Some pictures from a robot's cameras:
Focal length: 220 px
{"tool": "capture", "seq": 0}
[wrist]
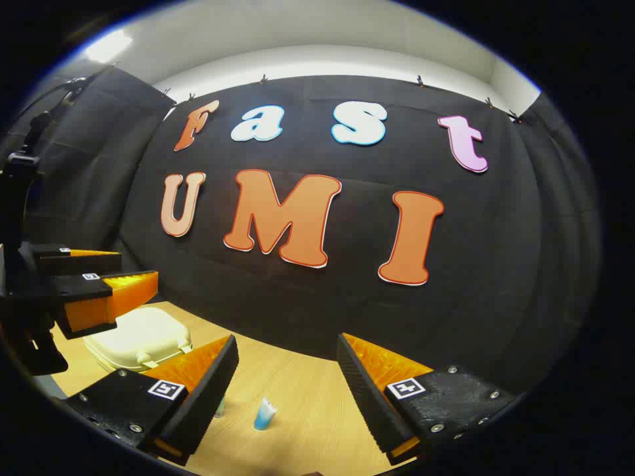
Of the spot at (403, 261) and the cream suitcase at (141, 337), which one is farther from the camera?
the spot at (403, 261)
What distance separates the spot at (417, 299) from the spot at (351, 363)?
0.556 meters
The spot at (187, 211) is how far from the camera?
0.703 meters
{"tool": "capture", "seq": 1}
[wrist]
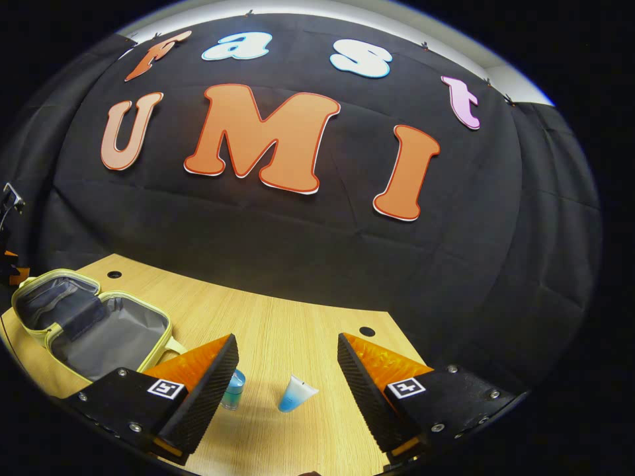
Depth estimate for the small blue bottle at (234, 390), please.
0.176 meters
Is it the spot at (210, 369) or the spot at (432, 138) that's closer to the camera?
the spot at (210, 369)
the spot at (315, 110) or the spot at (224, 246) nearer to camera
the spot at (315, 110)
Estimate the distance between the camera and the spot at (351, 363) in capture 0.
0.107 meters
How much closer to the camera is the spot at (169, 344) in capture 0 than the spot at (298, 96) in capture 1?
0.089 meters
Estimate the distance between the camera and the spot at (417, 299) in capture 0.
0.568 meters
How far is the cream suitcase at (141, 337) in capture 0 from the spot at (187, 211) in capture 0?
0.576 meters
